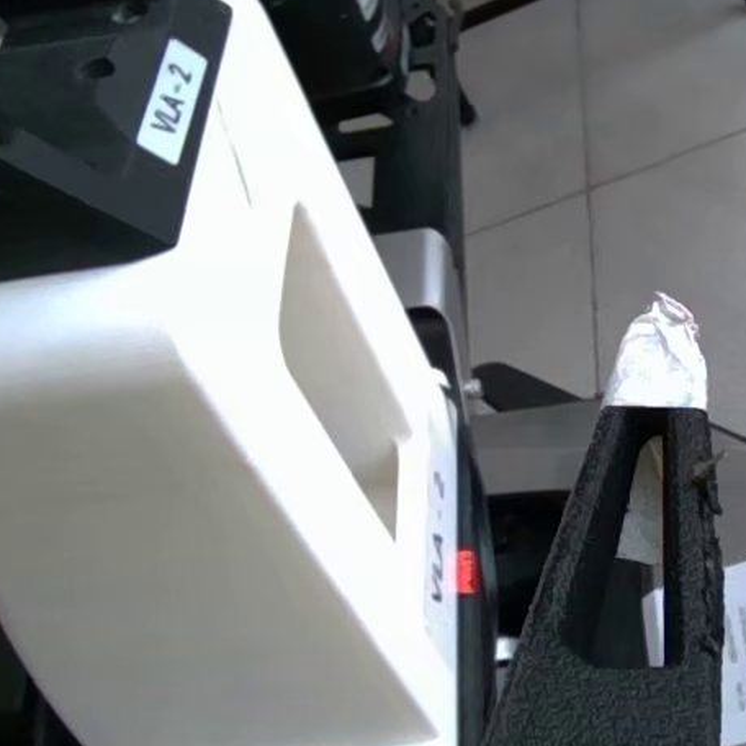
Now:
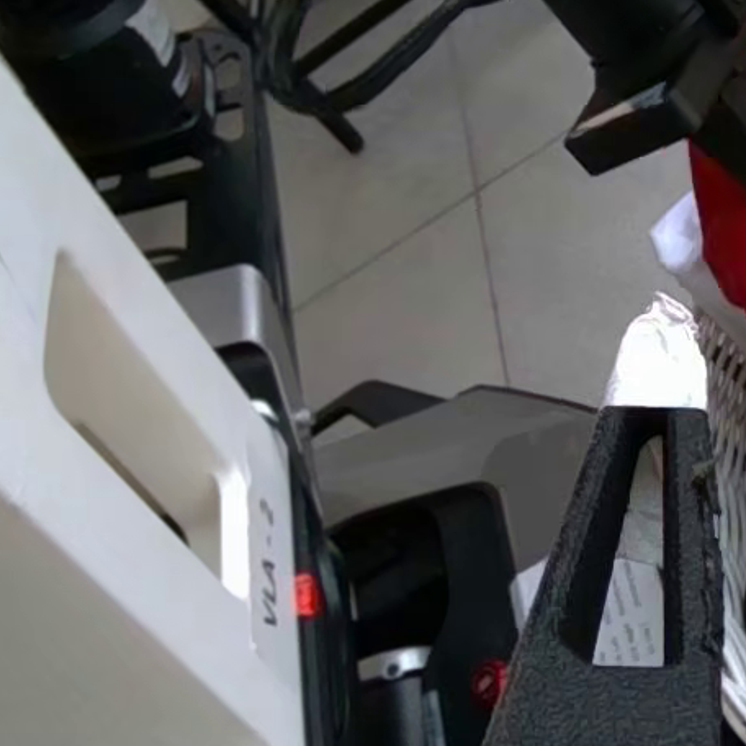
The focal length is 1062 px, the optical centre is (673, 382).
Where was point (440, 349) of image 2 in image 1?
[546, 341]
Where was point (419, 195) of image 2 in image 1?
[528, 182]
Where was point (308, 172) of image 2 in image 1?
hidden
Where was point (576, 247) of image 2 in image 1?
[688, 266]
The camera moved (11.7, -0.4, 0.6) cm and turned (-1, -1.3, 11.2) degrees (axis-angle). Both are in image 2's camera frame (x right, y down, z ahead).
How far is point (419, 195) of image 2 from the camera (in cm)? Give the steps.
Match in image 1: (528, 182)
Lens distortion: small
Corrected for the turn = (528, 182) rotated by (1, 1.3, -11.2) degrees = (514, 193)
Parallax in x = 514 - 419 = 95 px
Pixels from centre = 514 - 673 = -159 px
Depth = (focal length * move right - pixels from centre * move ahead) / parallax = (1062 * 11.7 - (-159) * 0.6) / 95 = (12425.4 - (-95.4)) / 95 = 12520.8 / 95 = 131.8 cm
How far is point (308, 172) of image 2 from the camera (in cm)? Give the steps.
Match in image 1: hidden, so can't triangulate
Depth by eye: about 148.3 cm
